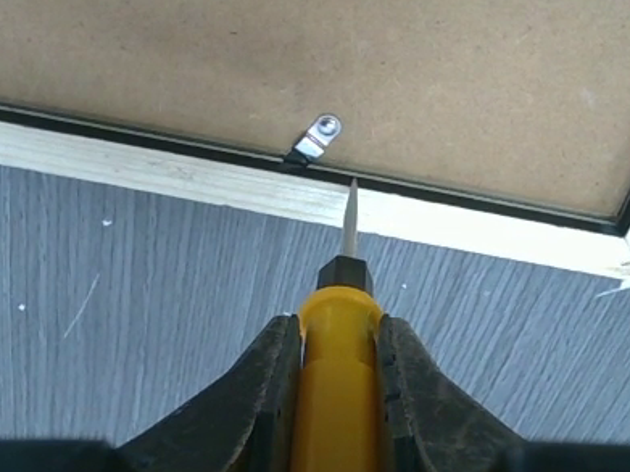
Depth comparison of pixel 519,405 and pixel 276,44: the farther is pixel 519,405.
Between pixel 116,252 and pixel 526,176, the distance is fourteen centimetres.
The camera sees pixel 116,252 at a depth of twenty-five centimetres.
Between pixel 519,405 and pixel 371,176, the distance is thirteen centimetres.
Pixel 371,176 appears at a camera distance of twenty-two centimetres.
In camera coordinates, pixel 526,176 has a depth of twenty-two centimetres.
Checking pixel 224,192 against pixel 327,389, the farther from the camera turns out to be pixel 224,192.
